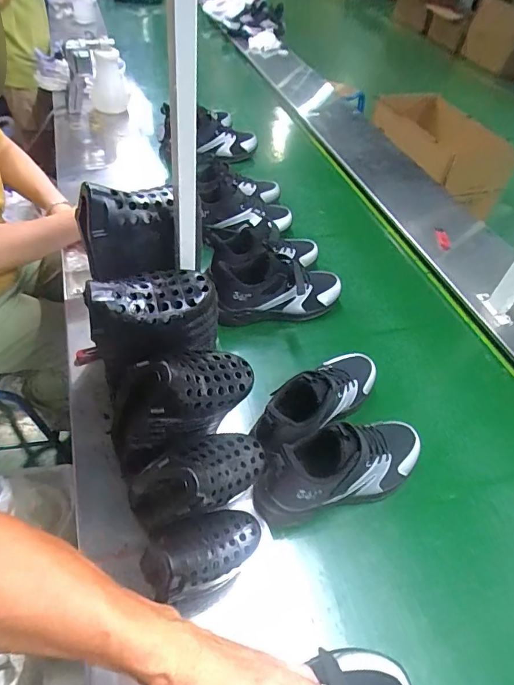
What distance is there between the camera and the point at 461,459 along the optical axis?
0.714 m

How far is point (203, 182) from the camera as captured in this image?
39.65 inches

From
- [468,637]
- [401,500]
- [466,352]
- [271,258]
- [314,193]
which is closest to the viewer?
[468,637]

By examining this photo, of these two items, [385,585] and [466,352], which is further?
[466,352]

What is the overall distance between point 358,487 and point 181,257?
38.7 centimetres

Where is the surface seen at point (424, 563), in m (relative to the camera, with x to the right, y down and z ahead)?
(0.227, 0.298, 0.602)

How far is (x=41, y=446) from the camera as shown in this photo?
1.354m

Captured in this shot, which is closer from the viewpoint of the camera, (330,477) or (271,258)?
(330,477)

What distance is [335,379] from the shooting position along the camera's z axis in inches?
26.86

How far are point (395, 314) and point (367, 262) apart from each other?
177 mm

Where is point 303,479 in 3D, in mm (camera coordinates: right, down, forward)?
(59, 172, 561)

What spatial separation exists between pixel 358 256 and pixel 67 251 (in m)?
0.650

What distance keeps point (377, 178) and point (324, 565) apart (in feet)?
3.722

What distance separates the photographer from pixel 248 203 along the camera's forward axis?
0.990 metres

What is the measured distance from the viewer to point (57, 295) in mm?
1070

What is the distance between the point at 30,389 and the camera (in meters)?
1.134

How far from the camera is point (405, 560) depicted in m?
0.602

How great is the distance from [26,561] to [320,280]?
710mm

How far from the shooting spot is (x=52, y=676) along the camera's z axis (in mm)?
676

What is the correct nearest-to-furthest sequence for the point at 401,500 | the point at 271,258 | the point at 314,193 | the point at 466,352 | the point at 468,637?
1. the point at 468,637
2. the point at 401,500
3. the point at 271,258
4. the point at 466,352
5. the point at 314,193

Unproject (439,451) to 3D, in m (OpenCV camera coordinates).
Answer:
(0.295, 0.176, 0.718)

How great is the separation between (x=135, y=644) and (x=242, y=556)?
19.8 cm

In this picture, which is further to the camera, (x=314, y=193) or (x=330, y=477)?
(x=314, y=193)
